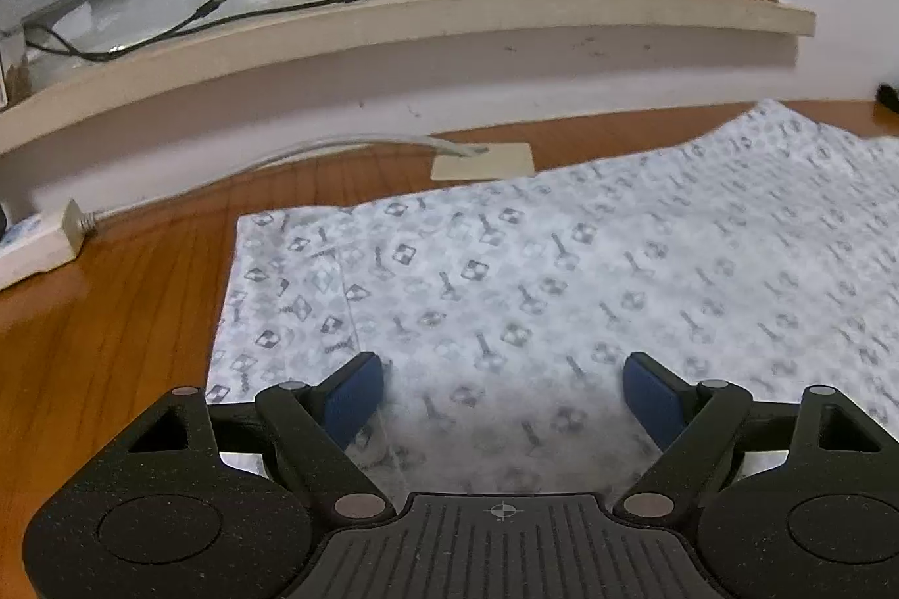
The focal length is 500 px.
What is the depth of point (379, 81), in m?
0.340
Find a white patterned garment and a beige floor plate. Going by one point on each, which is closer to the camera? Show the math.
White patterned garment: at (776, 253), depth ≈ 22.8 cm
Beige floor plate: at (502, 158), depth ≈ 33.6 cm
Comparison: 22.8 < 33.6
Closer to the camera: white patterned garment
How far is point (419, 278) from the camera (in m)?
0.218
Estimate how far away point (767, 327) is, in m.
0.187
